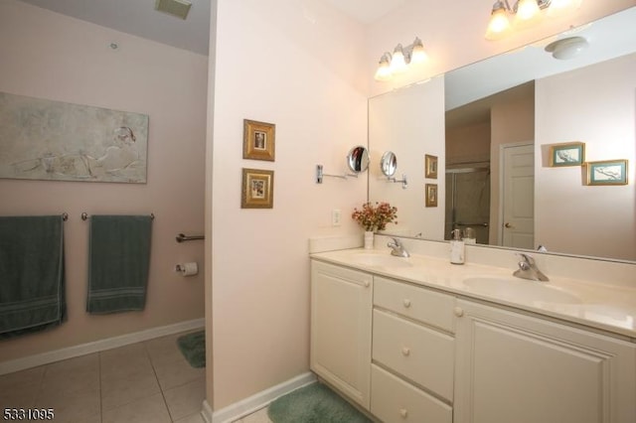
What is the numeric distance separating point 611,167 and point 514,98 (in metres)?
0.55

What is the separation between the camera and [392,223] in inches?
80.8

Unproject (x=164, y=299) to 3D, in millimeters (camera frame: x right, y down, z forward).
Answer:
(-1383, 792, 2521)

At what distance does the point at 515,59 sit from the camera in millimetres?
1458

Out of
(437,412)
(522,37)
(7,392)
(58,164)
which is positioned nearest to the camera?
(437,412)

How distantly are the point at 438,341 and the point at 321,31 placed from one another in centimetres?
198

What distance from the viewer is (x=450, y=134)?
177cm

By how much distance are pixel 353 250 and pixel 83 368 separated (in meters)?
2.07

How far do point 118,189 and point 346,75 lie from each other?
6.68 feet

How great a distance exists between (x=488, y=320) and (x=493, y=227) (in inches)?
28.0

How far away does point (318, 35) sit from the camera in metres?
1.90

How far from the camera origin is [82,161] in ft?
7.01

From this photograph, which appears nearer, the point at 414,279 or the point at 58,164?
the point at 414,279

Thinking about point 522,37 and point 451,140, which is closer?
point 522,37

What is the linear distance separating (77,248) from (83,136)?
2.83 feet

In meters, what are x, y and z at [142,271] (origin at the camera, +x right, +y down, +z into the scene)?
(-1.47, 0.51, 2.35)

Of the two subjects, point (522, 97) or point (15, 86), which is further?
point (15, 86)

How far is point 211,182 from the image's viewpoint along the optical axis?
148 centimetres

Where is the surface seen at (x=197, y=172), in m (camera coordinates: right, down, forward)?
(-1.15, -0.37, 2.67)

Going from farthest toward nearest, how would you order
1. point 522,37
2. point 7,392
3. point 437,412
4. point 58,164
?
point 58,164
point 7,392
point 522,37
point 437,412

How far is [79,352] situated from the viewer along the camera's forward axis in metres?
2.14

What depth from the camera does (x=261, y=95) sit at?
64.4 inches

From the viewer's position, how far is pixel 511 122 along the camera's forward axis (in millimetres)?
1495
